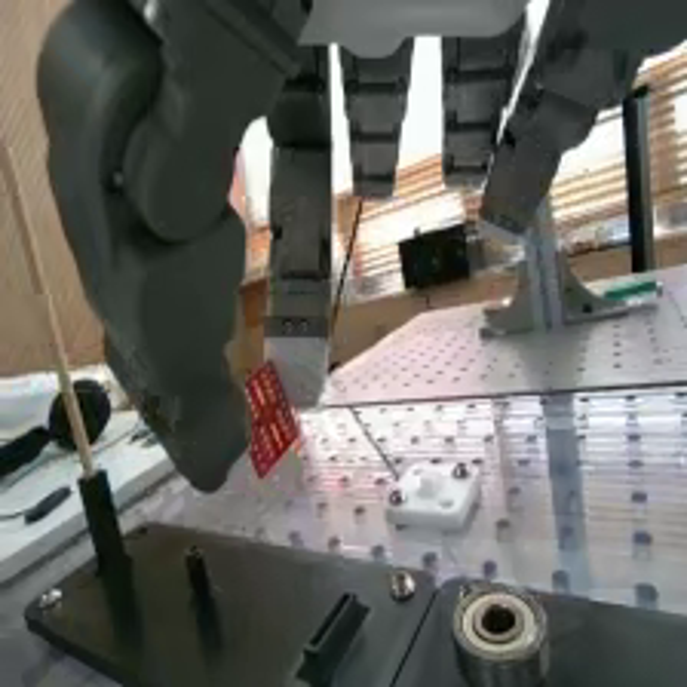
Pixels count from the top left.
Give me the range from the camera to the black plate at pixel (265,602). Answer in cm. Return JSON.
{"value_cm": 16.9}
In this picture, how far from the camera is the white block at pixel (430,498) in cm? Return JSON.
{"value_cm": 20.3}
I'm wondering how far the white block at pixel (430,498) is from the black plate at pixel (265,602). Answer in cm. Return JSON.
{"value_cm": 8.4}
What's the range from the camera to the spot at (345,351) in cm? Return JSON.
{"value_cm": 301.8}
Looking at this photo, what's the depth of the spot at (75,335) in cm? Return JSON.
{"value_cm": 228.7}
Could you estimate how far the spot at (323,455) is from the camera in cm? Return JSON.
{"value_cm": 30.4}
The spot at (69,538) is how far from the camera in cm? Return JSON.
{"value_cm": 52.2}
